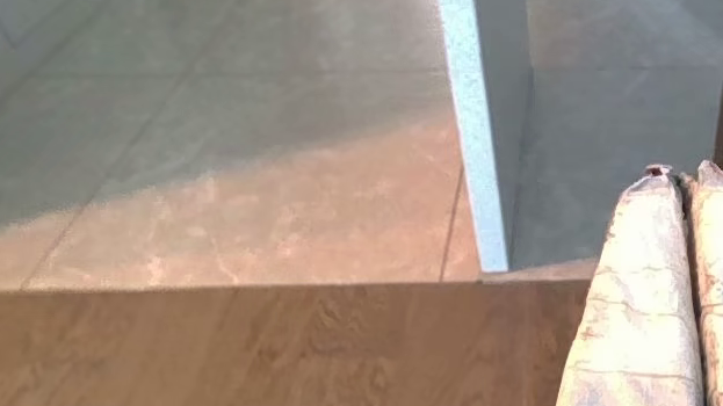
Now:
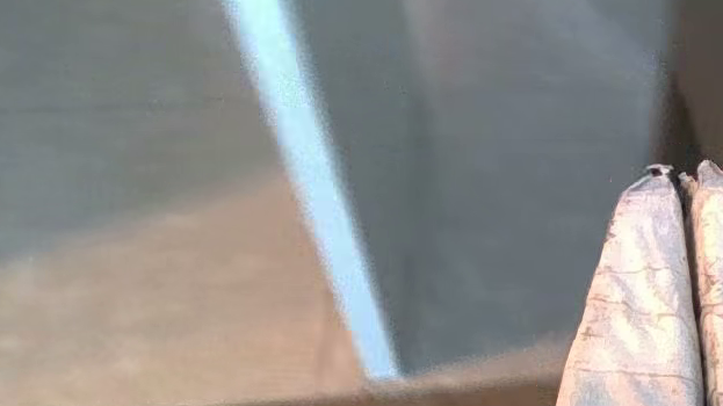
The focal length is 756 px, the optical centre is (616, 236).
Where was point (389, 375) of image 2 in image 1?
[502, 269]
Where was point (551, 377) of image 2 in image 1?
hidden
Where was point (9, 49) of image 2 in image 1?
[197, 32]
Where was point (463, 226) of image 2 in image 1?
[565, 165]
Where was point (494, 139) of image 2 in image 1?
[593, 104]
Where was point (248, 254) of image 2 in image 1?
[385, 180]
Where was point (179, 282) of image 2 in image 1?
[328, 197]
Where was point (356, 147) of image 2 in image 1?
[491, 51]
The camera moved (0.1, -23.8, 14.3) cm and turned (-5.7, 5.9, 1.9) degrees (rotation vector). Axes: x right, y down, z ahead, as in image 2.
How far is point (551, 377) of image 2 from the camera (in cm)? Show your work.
Same point in image 1: hidden, so can't triangulate
Depth ≈ 99.5 cm
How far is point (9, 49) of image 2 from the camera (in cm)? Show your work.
Same point in image 1: (197, 32)
Lens distortion: too large to triangulate
Depth ≈ 139.1 cm
